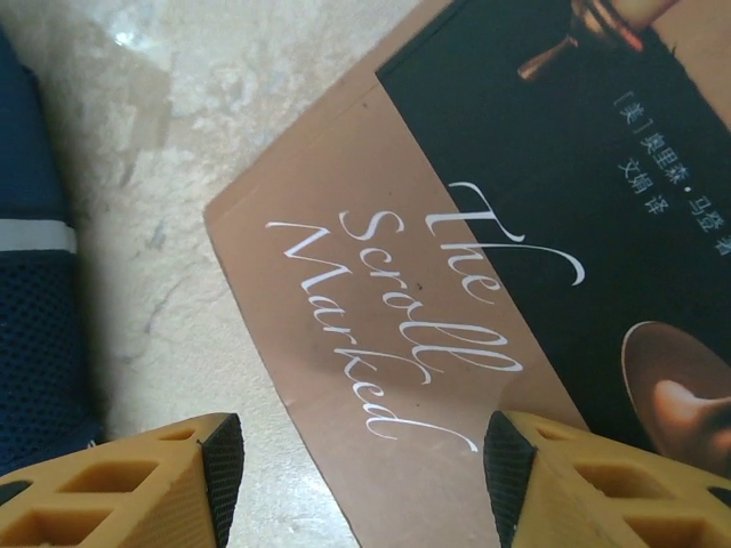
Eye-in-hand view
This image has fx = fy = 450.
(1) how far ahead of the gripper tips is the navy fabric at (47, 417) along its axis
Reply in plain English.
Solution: Counting only the direction the gripper points, the navy fabric at (47, 417) is ahead of the jaw tips by 4.5 centimeters.
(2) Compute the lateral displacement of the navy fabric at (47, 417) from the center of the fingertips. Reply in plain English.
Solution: The lateral move that lines the hand up with the navy fabric at (47, 417) is 11.0 centimeters left.
